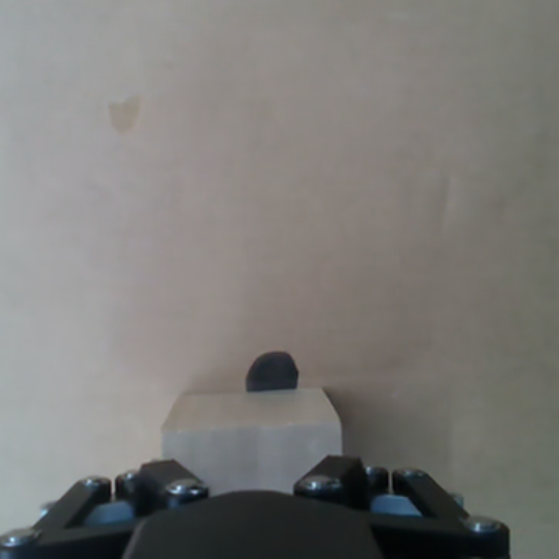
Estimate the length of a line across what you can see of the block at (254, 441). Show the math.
Real size ≈ 5.1 cm
Endpoints: (161, 447), (340, 437)
Size in the image = √((340 - 161)² + (447 - 437)²) = 179 px
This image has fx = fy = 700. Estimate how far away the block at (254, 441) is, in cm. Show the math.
Distance from the camera = focal length × real size / size in the image = 700 × 5.1 / 179 = 19.9 cm
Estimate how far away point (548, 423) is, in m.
0.297
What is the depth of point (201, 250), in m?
0.288
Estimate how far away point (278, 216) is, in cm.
28.9
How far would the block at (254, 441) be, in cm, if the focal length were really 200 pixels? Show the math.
Distance from the camera = focal length × real size / size in the image = 200 × 5.1 / 179 = 5.7 cm
